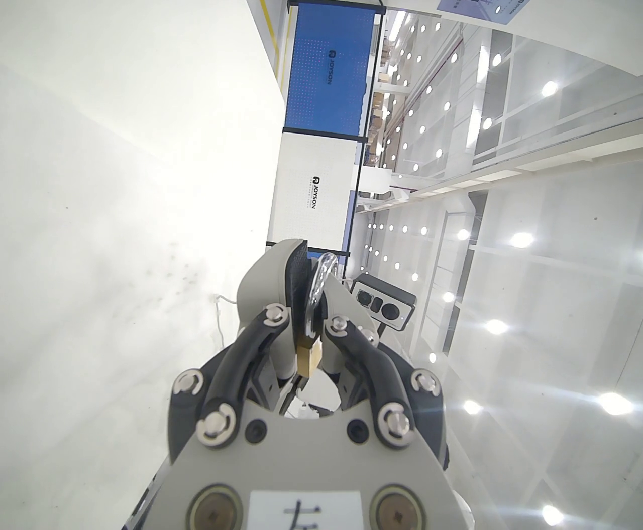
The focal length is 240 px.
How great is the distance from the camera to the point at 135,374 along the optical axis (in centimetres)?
21.5

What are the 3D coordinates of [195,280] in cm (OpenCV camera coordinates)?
(-14.7, 2.0, 29.9)

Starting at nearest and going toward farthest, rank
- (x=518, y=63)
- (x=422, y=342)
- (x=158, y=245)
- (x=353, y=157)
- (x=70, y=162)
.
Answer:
(x=70, y=162) → (x=158, y=245) → (x=353, y=157) → (x=518, y=63) → (x=422, y=342)

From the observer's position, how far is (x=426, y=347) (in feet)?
28.46

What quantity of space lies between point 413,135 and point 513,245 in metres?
5.27

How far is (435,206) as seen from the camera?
855.7 centimetres

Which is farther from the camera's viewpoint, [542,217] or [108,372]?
[542,217]

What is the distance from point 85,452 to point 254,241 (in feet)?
1.41

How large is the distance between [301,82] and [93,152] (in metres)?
3.32

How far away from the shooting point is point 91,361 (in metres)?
0.16

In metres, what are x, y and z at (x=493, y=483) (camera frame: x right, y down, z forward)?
(4.811, 5.839, 5.796)

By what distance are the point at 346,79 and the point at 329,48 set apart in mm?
393

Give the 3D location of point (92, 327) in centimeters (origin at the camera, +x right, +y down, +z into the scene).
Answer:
(-15.4, 4.4, 16.0)

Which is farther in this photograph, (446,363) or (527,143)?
(446,363)

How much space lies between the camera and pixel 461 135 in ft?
22.36

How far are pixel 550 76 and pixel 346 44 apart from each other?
208.14 inches

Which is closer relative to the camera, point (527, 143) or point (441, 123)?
point (527, 143)

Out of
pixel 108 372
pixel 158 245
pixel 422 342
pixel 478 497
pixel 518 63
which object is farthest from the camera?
pixel 422 342

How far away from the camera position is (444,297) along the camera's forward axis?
318.84 inches

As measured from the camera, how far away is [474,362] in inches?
269.92

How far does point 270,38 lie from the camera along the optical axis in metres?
2.24

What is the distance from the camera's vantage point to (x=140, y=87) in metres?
0.16

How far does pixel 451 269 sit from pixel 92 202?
29.894ft
